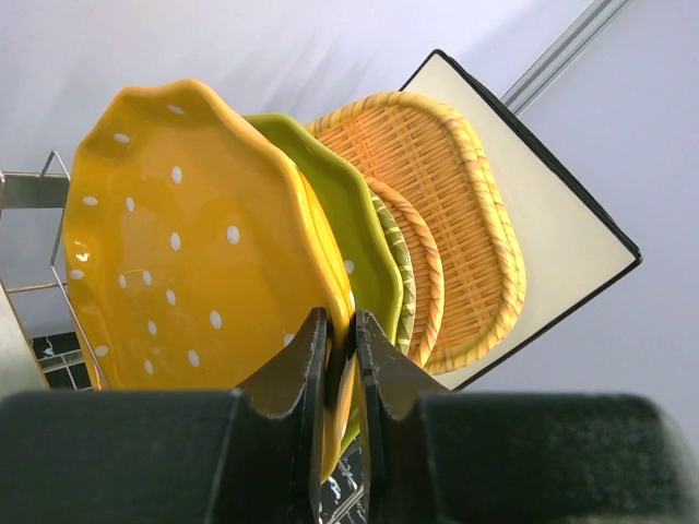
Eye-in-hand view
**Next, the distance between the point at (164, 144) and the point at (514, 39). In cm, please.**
around 55.8 centimeters

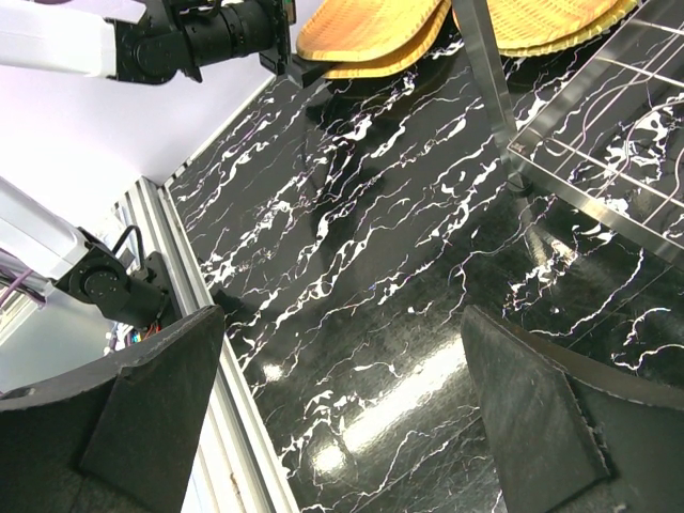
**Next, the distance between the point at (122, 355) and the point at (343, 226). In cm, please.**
around 39.6 centimeters

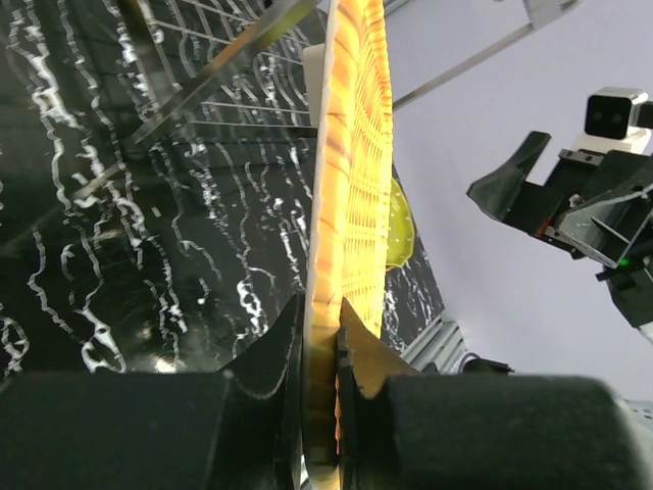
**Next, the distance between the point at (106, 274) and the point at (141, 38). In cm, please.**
around 20.5 centimeters

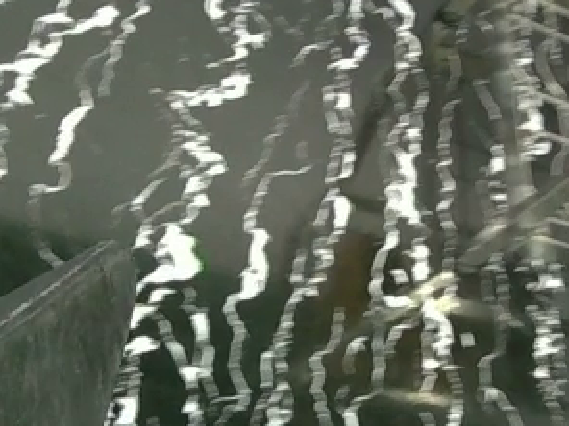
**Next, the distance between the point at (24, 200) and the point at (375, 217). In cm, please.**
around 24.6 centimeters

